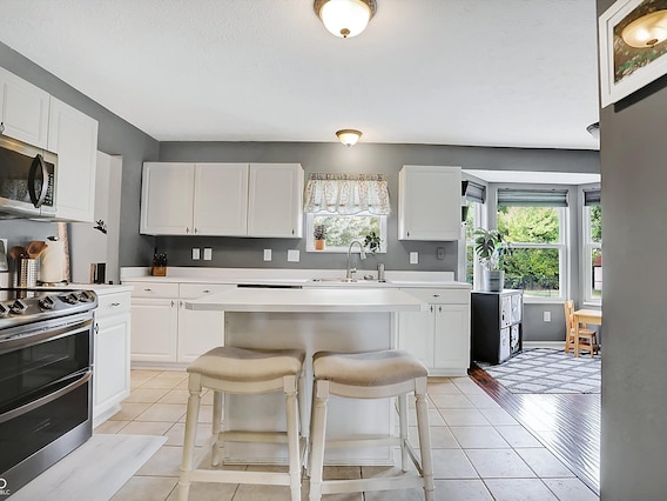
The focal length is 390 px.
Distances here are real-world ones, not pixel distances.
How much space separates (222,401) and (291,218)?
7.42ft

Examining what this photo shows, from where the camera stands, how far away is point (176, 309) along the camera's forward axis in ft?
12.4

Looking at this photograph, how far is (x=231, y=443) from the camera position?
2074mm

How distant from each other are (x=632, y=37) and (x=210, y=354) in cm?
183

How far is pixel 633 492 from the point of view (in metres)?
1.07

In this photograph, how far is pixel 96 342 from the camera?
2586 mm

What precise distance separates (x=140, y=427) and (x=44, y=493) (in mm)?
696

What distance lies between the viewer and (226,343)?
200cm

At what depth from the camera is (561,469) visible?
2041mm

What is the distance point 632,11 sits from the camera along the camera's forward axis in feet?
3.48

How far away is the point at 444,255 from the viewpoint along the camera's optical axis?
4.36 m

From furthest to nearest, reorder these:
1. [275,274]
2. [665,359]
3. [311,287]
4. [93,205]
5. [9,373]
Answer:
[275,274]
[311,287]
[93,205]
[9,373]
[665,359]

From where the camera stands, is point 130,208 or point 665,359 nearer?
point 665,359

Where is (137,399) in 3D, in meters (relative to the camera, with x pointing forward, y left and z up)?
(3.08, 1.51, -1.15)

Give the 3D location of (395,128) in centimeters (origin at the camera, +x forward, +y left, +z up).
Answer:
(386, -61, 121)

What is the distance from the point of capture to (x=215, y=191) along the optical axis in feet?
13.5

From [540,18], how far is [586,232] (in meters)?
3.74

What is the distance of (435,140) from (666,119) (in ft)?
10.9

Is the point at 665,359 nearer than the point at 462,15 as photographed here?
Yes

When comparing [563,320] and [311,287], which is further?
[563,320]

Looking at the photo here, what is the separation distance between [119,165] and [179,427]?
2.58 metres

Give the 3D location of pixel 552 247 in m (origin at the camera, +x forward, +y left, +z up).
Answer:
(5.08, -2.91, 0.04)

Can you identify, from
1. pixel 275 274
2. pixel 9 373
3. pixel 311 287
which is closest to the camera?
pixel 9 373
